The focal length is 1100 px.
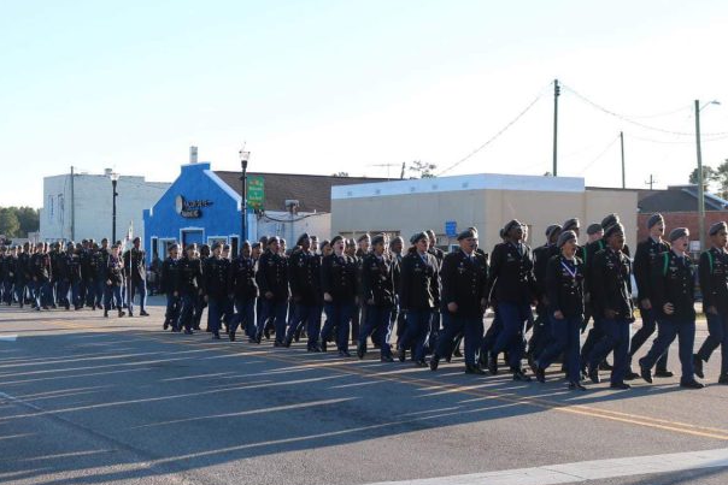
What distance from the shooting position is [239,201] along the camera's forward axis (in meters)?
47.0

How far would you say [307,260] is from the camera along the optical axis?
18721mm

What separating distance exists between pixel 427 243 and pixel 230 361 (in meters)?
3.42

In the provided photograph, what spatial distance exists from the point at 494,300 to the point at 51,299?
21419 mm

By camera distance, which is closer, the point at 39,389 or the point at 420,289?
the point at 39,389

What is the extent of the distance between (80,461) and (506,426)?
405cm

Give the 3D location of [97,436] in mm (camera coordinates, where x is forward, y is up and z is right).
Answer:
(9653, -1729, -2373)

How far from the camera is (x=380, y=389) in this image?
13.1 metres

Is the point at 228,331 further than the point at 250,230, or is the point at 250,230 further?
the point at 250,230

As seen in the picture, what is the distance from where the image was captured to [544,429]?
10372mm

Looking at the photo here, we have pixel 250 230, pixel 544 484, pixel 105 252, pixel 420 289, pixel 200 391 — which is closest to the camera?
pixel 544 484

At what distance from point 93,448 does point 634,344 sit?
26.3ft

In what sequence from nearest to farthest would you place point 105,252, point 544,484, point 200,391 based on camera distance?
point 544,484, point 200,391, point 105,252

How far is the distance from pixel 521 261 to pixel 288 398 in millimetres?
3820

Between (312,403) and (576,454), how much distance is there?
3486 millimetres

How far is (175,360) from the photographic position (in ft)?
53.9

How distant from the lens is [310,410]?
1127cm

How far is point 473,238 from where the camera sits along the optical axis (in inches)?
582

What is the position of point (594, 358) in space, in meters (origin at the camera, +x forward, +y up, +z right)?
(14.35, -1.47, 2.92)

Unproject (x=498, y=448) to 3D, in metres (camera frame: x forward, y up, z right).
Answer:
(9.36, -1.73, 1.12)

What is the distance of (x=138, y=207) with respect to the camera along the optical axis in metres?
73.2

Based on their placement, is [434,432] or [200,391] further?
[200,391]

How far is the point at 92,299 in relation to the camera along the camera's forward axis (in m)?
32.9
